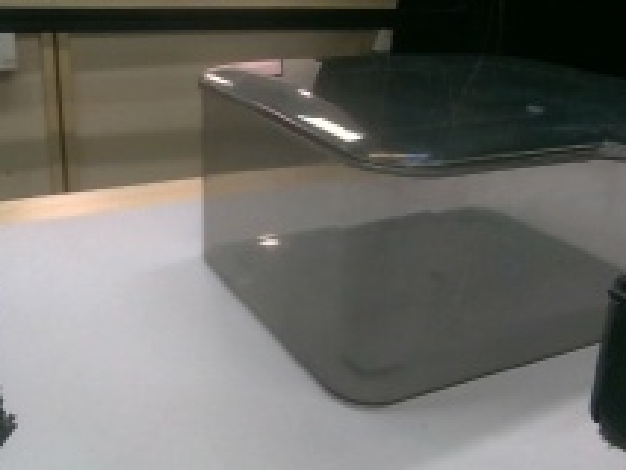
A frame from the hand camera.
(1) Let me check the distance from the spot at <36, 140> to the spot at <361, 175>. Answer in mm.
Solution: ~1362 millimeters
(2) Which of the two, the spot at <36, 140> or the box seen at <462, 220>, is further from the camera?
Solution: The spot at <36, 140>
(3) What's the range from the camera to the spot at <361, 175> (mm)?
Solution: ~216 millimeters
(4) Which is closest to the camera between the spot at <7, 294> and the spot at <326, 427>?
Solution: The spot at <326, 427>
(5) Does the spot at <352, 326> or the spot at <444, 96> sit farther from the camera?
Solution: The spot at <444, 96>
(6) Depth of the spot at <473, 19> from the viewer (mm)?
Solution: ~1496 millimeters
(7) Between the box seen at <462, 220> and the spot at <352, 326>, how far is it (mm)?
Solution: ~53 millimeters
